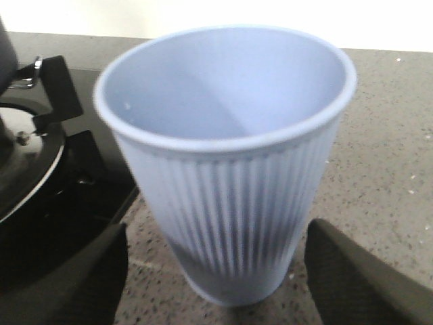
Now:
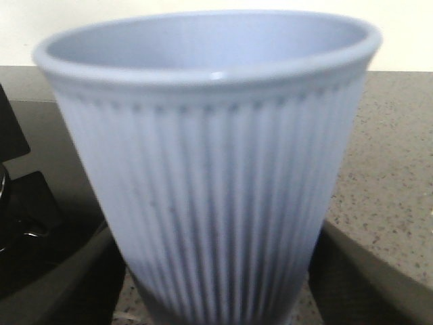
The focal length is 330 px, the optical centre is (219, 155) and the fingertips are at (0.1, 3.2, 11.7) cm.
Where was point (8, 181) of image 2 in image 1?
[66, 141]
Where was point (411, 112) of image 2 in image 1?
[412, 91]
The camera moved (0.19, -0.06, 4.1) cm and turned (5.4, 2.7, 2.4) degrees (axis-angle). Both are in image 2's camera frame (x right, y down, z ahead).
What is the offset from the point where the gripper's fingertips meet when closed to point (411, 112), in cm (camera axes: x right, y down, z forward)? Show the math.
Same point in image 1: (412, 91)
Lens distortion: small
With the camera's turn undone = (412, 91) rotated by (-5.4, -2.7, -2.4) degrees = (387, 117)
Parallax in x = 387 - 411 = -24 px
Pixels from centre = 387 - 219 = 168 px
Depth = (focal length * move right - pixels from centre * move ahead) / parallax = (330 * 0.19 - 168 * 4.1) / (-24) = (62.7 - 688.8) / (-24) = -626.1 / (-24) = 26.1 cm
Right of the camera ≈ 15.0 cm
Down from the camera ≈ -3.3 cm
Offset = (right, down, depth) - fingertips = (15.0, -3.3, 26.1) - (0.1, 3.2, 11.7) = (14.9, -6.5, 14.4) cm
Between the fingers? no
